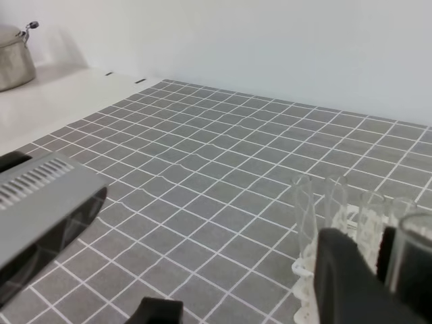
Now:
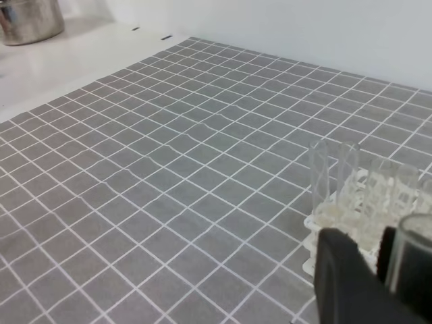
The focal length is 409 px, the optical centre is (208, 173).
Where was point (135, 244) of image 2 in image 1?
[105, 302]
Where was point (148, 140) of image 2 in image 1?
[120, 184]
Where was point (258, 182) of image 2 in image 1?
[240, 224]
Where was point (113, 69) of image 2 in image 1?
[85, 113]
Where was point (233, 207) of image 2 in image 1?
[213, 253]
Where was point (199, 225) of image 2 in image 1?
[177, 275]
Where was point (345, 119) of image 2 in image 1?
[325, 153]
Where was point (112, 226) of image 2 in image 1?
[79, 282]
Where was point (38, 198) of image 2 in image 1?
out of view
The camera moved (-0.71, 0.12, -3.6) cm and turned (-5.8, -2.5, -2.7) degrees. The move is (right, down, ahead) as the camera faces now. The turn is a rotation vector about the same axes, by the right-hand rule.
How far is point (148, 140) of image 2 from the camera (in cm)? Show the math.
Match in image 1: (120, 184)
Lens distortion: small
Without the rotation = (120, 184) rotated by (5.8, 2.5, 2.7) degrees = (139, 139)
Shift in x = 139 - 148 = -9 px, too small to triangulate
Estimated depth ≈ 63.4 cm
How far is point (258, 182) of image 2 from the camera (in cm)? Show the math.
Match in image 1: (240, 224)
Lens distortion: small
Without the rotation = (240, 224) rotated by (5.8, 2.5, 2.7) degrees = (256, 184)
Shift in x = 256 - 258 = -2 px, too small to triangulate
Estimated depth ≈ 52.0 cm
